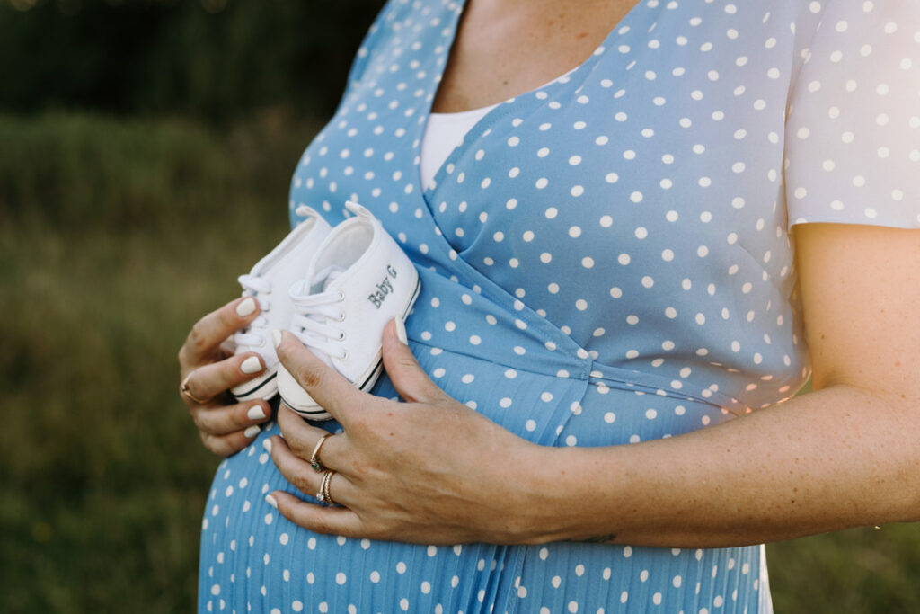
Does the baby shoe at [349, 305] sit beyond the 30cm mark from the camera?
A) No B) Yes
B

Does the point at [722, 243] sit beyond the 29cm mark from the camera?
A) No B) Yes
B

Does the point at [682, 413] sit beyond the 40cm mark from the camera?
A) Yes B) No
A

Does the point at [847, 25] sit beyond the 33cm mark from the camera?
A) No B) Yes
B

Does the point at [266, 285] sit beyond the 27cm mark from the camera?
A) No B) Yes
B

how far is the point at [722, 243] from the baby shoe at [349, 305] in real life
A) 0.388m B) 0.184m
B

